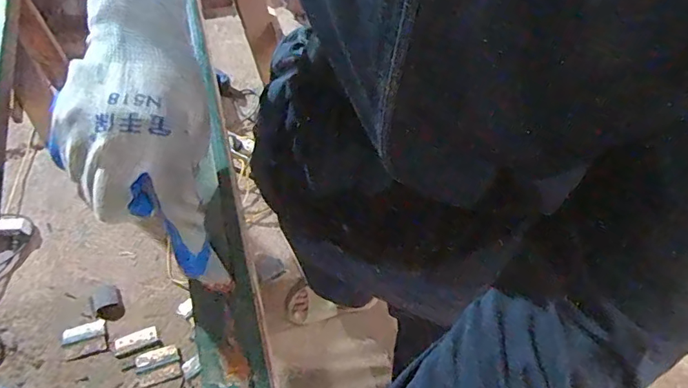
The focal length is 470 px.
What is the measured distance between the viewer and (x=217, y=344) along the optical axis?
284 mm

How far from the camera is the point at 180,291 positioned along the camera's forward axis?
1.281 metres

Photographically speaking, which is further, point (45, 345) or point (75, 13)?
point (75, 13)

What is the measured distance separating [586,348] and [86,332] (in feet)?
4.271

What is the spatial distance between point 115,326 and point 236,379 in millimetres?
1121

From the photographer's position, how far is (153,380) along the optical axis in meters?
1.172

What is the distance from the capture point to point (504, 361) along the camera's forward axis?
0.762 feet

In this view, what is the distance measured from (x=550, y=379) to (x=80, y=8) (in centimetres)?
206.8

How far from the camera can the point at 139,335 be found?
1.221 m

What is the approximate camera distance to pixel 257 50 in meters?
1.339

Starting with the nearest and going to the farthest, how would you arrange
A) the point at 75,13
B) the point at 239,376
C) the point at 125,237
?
the point at 239,376, the point at 125,237, the point at 75,13

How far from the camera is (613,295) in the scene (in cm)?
21.8

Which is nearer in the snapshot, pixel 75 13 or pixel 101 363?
pixel 101 363

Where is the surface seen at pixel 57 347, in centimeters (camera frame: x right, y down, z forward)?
(-74.8, 40.0, 122.7)

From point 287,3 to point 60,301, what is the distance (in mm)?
1209

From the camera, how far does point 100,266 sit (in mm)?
1318

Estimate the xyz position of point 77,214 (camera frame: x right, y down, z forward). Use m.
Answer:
(-0.825, 0.063, 1.456)

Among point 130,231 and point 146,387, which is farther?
point 130,231

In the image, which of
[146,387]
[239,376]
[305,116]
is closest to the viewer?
[239,376]

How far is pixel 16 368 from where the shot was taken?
117.7 cm

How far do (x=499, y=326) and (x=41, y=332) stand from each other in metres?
1.348

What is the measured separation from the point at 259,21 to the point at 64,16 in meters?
0.929

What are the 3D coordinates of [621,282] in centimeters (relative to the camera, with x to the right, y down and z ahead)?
(12.8, 4.1, 21.7)
